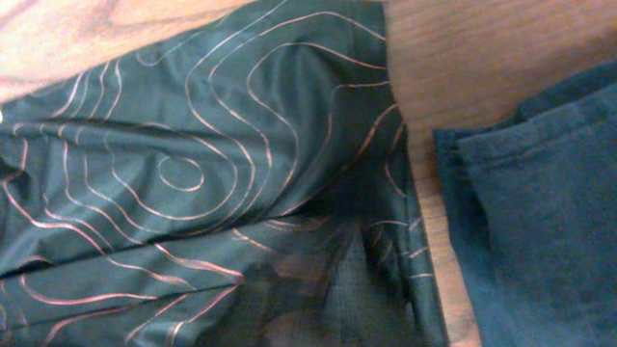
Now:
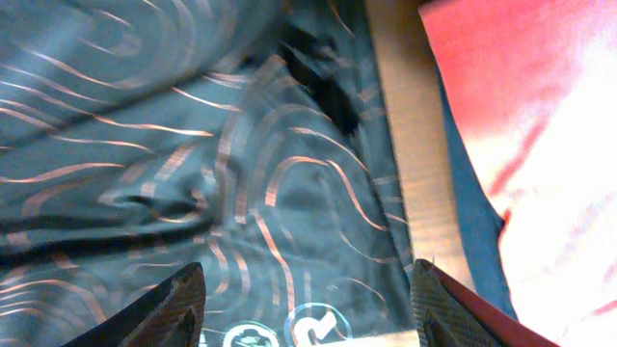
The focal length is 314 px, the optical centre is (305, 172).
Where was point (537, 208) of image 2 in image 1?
out of view
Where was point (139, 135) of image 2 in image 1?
out of view
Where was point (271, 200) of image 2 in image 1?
out of view
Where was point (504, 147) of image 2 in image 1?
out of view
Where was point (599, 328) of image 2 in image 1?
out of view
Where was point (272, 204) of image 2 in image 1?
out of view
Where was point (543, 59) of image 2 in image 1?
out of view
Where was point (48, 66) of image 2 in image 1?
out of view
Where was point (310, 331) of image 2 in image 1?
out of view
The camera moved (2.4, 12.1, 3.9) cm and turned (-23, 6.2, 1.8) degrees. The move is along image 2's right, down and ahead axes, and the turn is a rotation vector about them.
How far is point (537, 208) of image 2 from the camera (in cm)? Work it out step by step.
Match in image 1: out of view, so can't triangulate
Depth by eye ≈ 14.3 cm
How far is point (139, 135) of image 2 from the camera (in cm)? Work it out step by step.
Match in image 1: out of view, so can't triangulate
Depth by eye ≈ 18.6 cm
